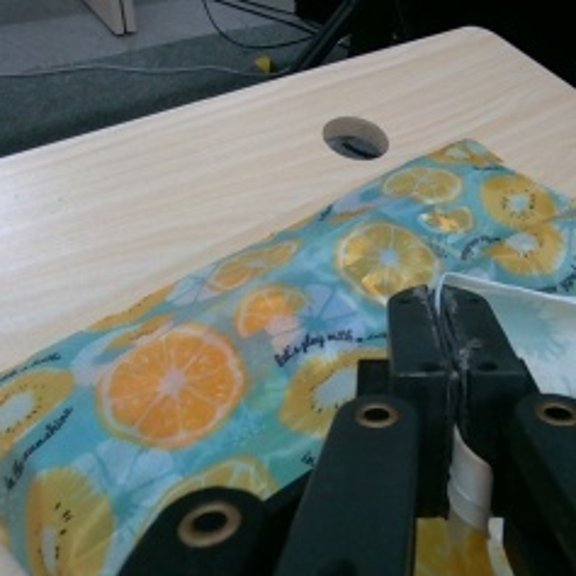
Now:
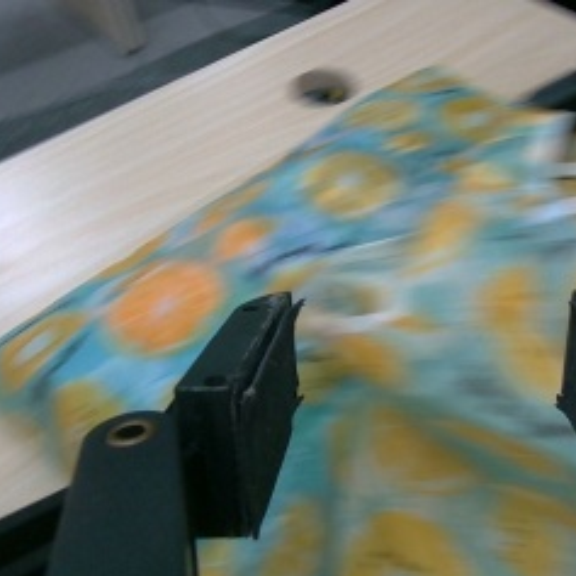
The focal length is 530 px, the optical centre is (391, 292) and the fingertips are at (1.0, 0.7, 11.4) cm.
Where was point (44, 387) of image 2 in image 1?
[23, 467]
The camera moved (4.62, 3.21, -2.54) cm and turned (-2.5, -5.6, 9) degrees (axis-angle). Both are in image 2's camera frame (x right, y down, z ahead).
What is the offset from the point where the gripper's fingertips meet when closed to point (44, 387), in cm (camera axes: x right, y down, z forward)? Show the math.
Same point in image 1: (23, 467)
Lens distortion: small
Without the rotation = (23, 467) rotated by (2.5, 5.6, -9) degrees = (127, 480)
Parallax in y = 480 - 387 = 93 px
Pixels from centre = 480 - 292 = 188 px
Depth = (focal length * move down - pixels from centre * move ahead) / parallax = (530 * 3.21 - 188 * (-2.54)) / 93 = (1701.3 - (-477.52)) / 93 = 2178.82 / 93 = 23.4 cm
Right of the camera: about -15.5 cm
Down from the camera: about 4.3 cm
Offset = (right, down, depth) - fingertips = (-15.5, 4.3, 23.4) - (1.0, 0.7, 11.4) = (-16.5, 3.6, 12.0) cm
Between the fingers? no
